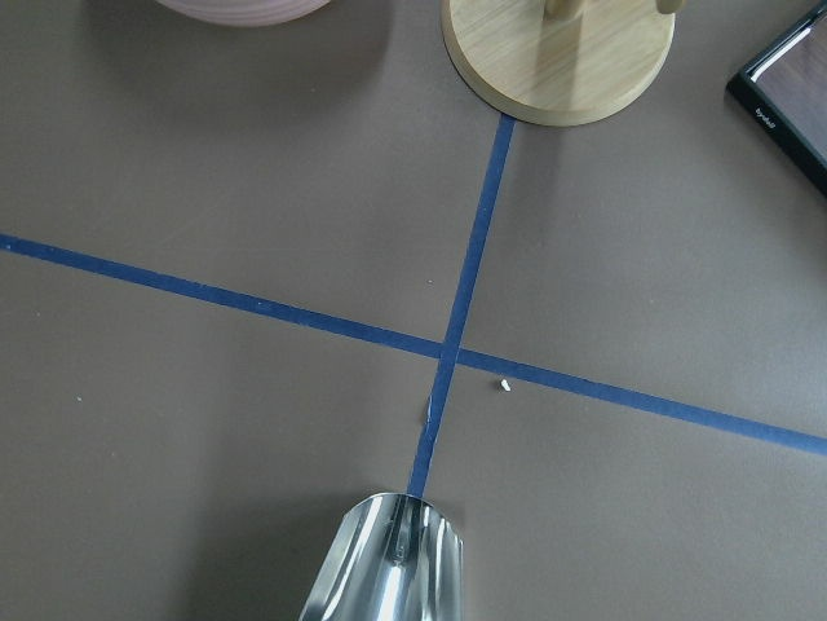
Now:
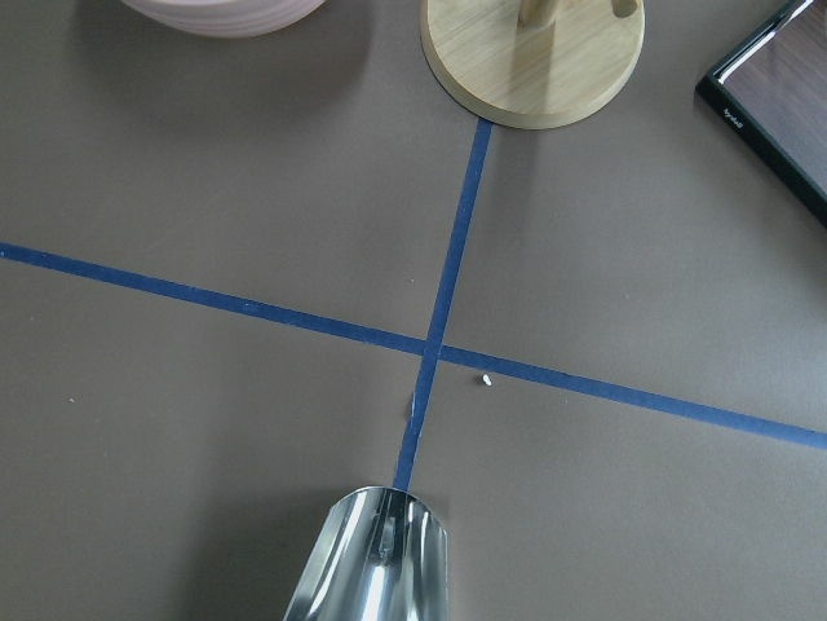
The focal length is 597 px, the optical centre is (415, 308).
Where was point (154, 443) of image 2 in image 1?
[163, 444]
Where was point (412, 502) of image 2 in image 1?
[428, 508]
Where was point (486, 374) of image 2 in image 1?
[505, 379]
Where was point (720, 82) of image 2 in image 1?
[752, 80]
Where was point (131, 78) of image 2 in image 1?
[141, 67]
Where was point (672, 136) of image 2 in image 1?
[701, 135]
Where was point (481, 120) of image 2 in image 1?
[503, 116]
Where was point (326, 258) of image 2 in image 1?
[341, 256]
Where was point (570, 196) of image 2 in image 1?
[594, 196]
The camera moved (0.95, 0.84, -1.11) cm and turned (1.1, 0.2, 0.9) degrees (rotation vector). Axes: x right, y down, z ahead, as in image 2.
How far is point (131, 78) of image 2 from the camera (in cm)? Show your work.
In image 1: (141, 67)
Lens distortion: small
Without the rotation = (141, 67) rotated by (-1.1, -0.2, -0.9) degrees = (137, 84)
Disparity in x = 137 − 131 = 6 px, too small to triangulate
Depth ≈ 40.4 cm
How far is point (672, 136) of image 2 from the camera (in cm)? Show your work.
In image 1: (701, 135)
Lens distortion: small
Without the rotation = (701, 135) rotated by (-1.1, -0.2, -0.9) degrees = (694, 143)
Disparity in x = 694 − 672 = 22 px
Pixels from centre = 694 − 415 = 279 px
Depth = (focal length × move right − pixels from centre × move ahead) / disparity = (597 × 0.95 − 279 × (-1.11)) / 22 = (567.15 − (-309.69)) / 22 = 876.84 / 22 = 39.9 cm
